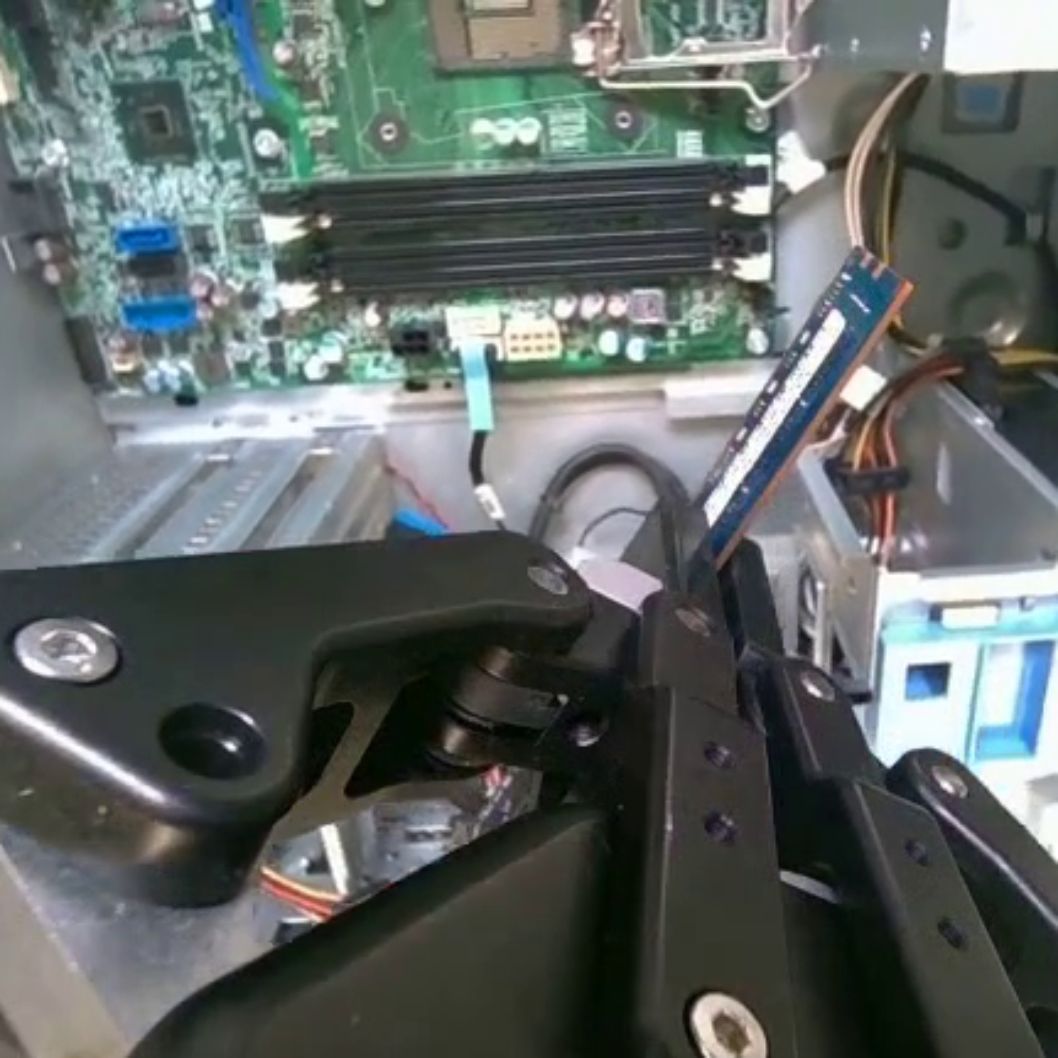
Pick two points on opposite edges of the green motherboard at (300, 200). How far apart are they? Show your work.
Real size: about 23.2 cm
Opposite edges: (30, 200), (767, 200)
Size in pixels = 767 - 30 = 737 px
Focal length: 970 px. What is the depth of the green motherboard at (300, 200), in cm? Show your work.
Distance from the camera = focal length * real size / size in pixels = 970 * 23.2 / 737 = 30.5 cm
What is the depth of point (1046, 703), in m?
0.24
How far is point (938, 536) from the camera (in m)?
0.32
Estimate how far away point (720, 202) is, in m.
0.32
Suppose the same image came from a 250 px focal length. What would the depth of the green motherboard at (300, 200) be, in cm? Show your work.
Distance from the camera = focal length * real size / size in pixels = 250 * 23.2 / 737 = 7.9 cm
